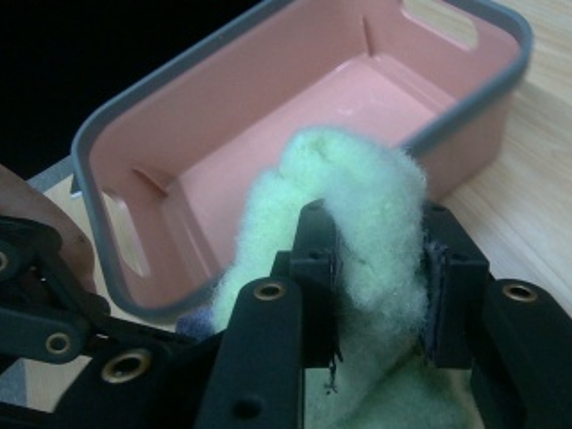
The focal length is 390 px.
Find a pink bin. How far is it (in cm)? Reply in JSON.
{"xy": [81, 145], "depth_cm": 27.2}
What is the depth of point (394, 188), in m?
0.084
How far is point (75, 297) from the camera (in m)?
0.095
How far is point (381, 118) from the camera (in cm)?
32.1
